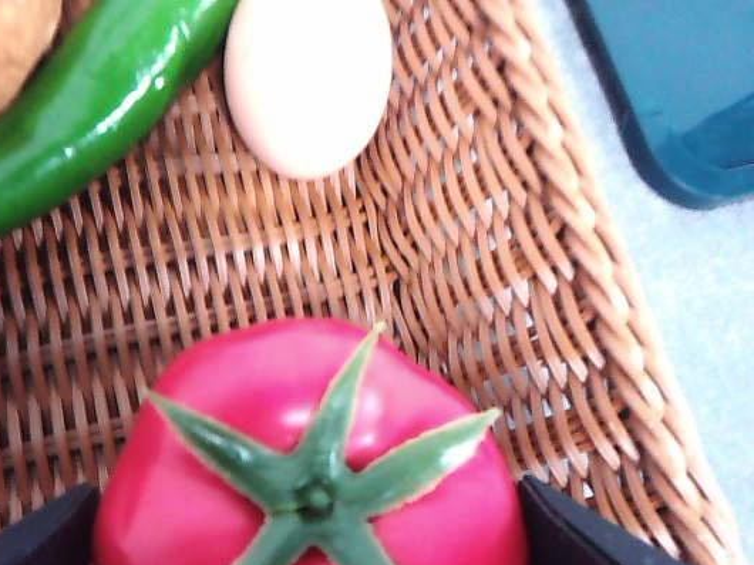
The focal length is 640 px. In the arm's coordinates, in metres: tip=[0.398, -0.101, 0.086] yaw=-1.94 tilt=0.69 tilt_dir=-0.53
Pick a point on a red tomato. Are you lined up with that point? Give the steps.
Red tomato: at (313, 528)
Going straight down, the gripper lands at: (314, 497)
Gap right in the picture ≈ -0.004 m
Gap up in the picture ≈ -0.006 m
Picture right, in the arm's axes = (cos(yaw), sin(yaw)) = (cos(-1.94), sin(-1.94)) = (-0.361, -0.933)
Picture up, in the arm's axes = (-sin(yaw), cos(yaw)) = (0.933, -0.361)
Move = gap right * picture right + gap up * picture up = -0.004 * (-0.361, -0.933) + (-0.006) * (0.933, -0.361) = (-0.004, 0.006) m
Target = tip + move = (0.398, -0.101) + (-0.004, 0.006) = (0.394, -0.095) m
Length of the move = sqrt((-0.004)^2 + 0.006^2) = 0.007 m
Lined up (within 0.02 m)? 0.007 < 0.02, so yes
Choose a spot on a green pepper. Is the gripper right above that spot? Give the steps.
Green pepper: at (44, 135)
Going straight down, the gripper lands at: (314, 497)
Gap right in the picture ≈ -0.063 m
Gap up in the picture ≈ 0.087 m
Picture right, in the arm's axes = (cos(yaw), sin(yaw)) = (cos(-1.94), sin(-1.94)) = (-0.361, -0.933)
Picture up, in the arm's axes = (-sin(yaw), cos(yaw)) = (0.933, -0.361)
Move = gap right * picture right + gap up * picture up = -0.063 * (-0.361, -0.933) + 0.087 * (0.933, -0.361) = (0.104, 0.027) m
Target = tip + move = (0.398, -0.101) + (0.104, 0.027) = (0.502, -0.074) m
Length of the move = sqrt(0.104^2 + 0.027^2) = 0.107 m
Lined up (within 0.02 m)? 0.107 >= 0.02, so no
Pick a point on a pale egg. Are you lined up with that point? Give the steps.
Pale egg: at (306, 78)
Going straight down, the gripper lands at: (314, 497)
Gap right in the picture ≈ -0.001 m
Gap up in the picture ≈ 0.102 m
Picture right, in the arm's axes = (cos(yaw), sin(yaw)) = (cos(-1.94), sin(-1.94)) = (-0.361, -0.933)
Picture up, in the arm's axes = (-sin(yaw), cos(yaw)) = (0.933, -0.361)
Move = gap right * picture right + gap up * picture up = -0.001 * (-0.361, -0.933) + 0.102 * (0.933, -0.361) = (0.096, -0.036) m
Target = tip + move = (0.398, -0.101) + (0.096, -0.036) = (0.494, -0.137) m
Length of the move = sqrt(0.096^2 + (-0.036)^2) = 0.103 m
Lined up (within 0.02 m)? 0.103 >= 0.02, so no
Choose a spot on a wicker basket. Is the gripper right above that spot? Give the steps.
Wicker basket: at (455, 256)
Going straight down, the gripper lands at: (314, 497)
Gap right in the picture ≈ 0.041 m
Gap up in the picture ≈ 0.064 m
Picture right, in the arm's axes = (cos(yaw), sin(yaw)) = (cos(-1.94), sin(-1.94)) = (-0.361, -0.933)
Picture up, in the arm's axes = (-sin(yaw), cos(yaw)) = (0.933, -0.361)
Move = gap right * picture right + gap up * picture up = 0.041 * (-0.361, -0.933) + 0.064 * (0.933, -0.361) = (0.045, -0.061) m
Target = tip + move = (0.398, -0.101) + (0.045, -0.061) = (0.443, -0.162) m
Length of the move = sqrt(0.045^2 + (-0.061)^2) = 0.076 m
Lined up (within 0.02 m)? 0.076 >= 0.02, so no
